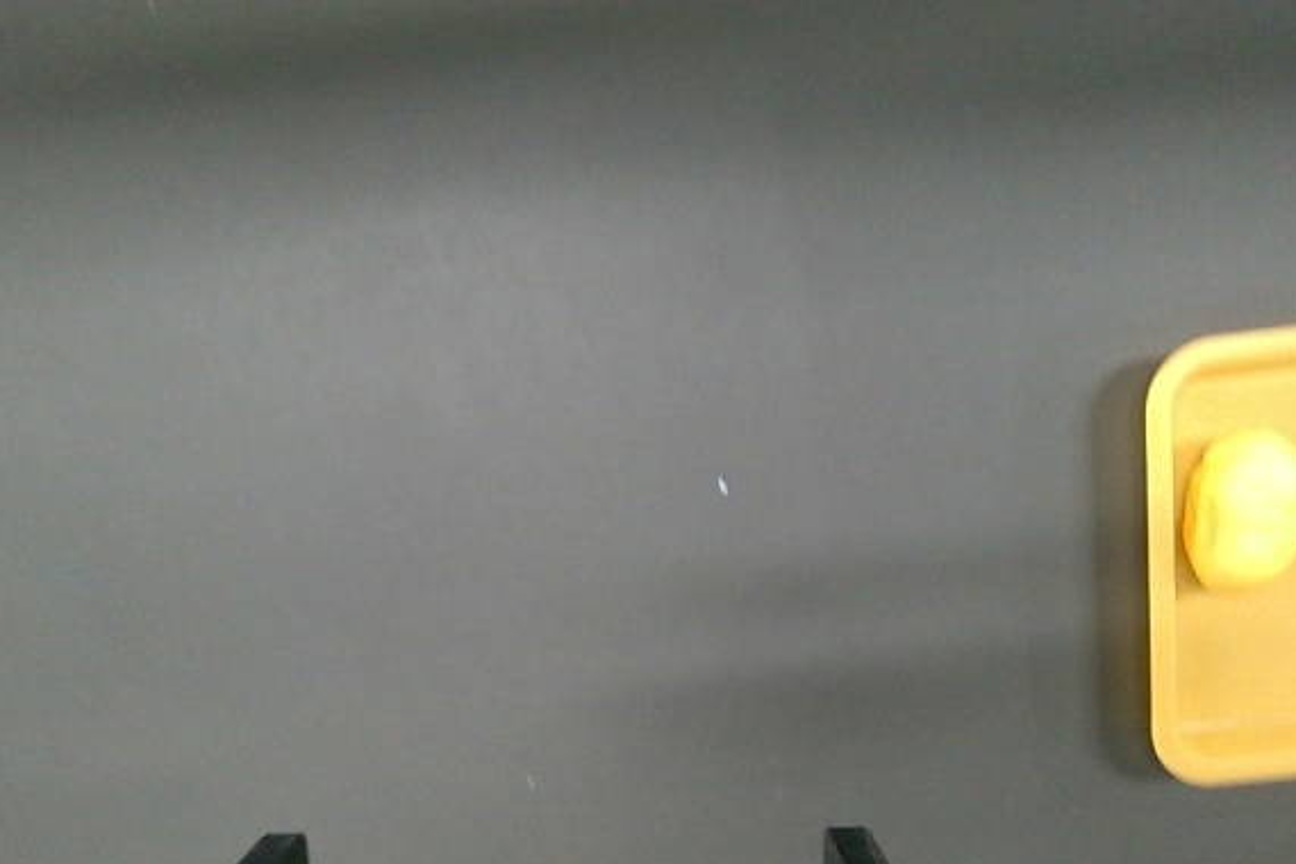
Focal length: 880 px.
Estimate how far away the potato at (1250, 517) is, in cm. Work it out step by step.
True size ≈ 8.9 cm
Opposite edges: (1250, 428), (1250, 587)
Apparent size = 587 - 428 = 159 px
Depth = focal length · true size / apparent size = 880 · 8.9 / 159 = 49.3 cm
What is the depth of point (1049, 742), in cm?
55.6
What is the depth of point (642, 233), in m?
0.51
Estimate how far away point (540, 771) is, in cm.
56.9
